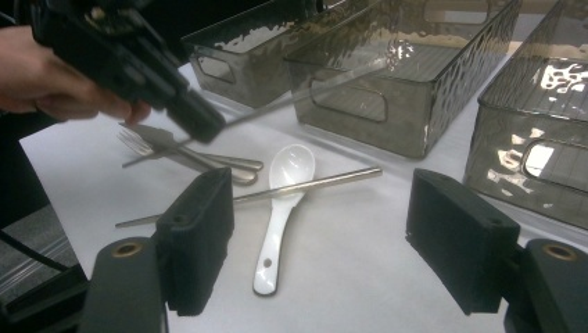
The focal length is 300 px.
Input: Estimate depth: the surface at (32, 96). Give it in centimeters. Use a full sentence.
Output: Seen from the camera, the surface at (32, 96) lies at a depth of 21.4 cm.
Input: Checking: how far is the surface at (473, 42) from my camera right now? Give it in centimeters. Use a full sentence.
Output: In this image, the depth of the surface at (473, 42) is roughly 25.8 cm.
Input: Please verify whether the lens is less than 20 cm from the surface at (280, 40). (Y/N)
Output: N.
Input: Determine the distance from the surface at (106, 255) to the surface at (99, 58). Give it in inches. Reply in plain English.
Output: Straight-line distance, the surface at (106, 255) to the surface at (99, 58): 6.8 in.
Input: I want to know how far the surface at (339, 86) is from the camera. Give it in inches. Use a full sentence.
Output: The surface at (339, 86) appears at a camera distance of 10.8 in.
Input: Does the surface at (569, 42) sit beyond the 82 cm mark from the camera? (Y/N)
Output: N.
